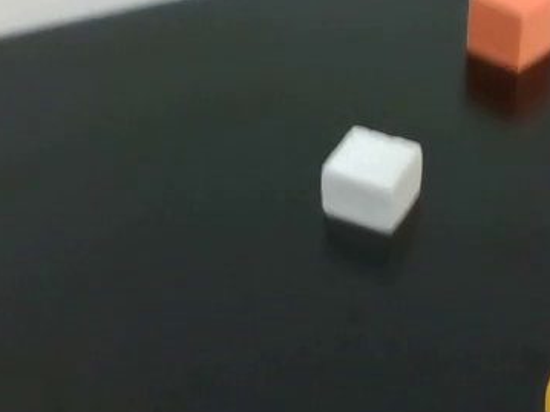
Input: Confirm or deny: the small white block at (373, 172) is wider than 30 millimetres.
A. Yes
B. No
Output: A.
